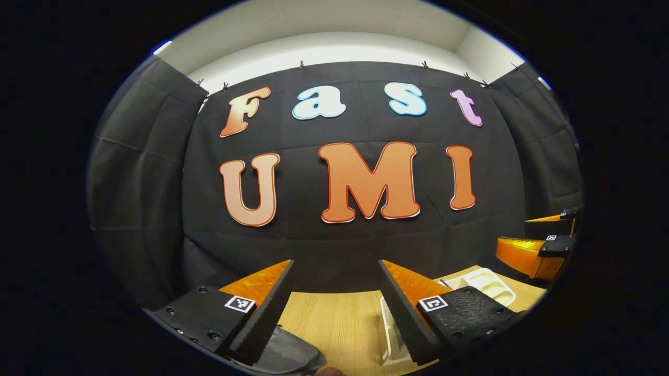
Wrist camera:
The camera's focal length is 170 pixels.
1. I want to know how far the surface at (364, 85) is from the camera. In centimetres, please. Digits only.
63.0
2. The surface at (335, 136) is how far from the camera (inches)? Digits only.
24.7
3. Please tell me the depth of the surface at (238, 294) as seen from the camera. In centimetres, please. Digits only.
7.3
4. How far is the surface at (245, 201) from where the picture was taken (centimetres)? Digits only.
65.1
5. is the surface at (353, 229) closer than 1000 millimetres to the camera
yes
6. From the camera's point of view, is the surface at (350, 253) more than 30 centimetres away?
yes
